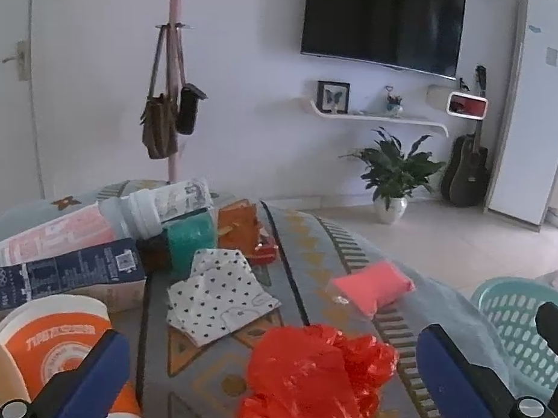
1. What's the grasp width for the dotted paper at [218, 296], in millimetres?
Around 82 mm across.
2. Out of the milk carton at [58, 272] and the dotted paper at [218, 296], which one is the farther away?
My answer is the dotted paper.
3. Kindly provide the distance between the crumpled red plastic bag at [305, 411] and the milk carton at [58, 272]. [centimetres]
Just about 19.8 cm.
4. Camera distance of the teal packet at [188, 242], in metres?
0.305 m or so.
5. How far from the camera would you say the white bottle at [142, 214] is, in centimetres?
It's 28.9 cm away.
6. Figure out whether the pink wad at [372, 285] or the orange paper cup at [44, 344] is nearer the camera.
The orange paper cup is nearer the lens.
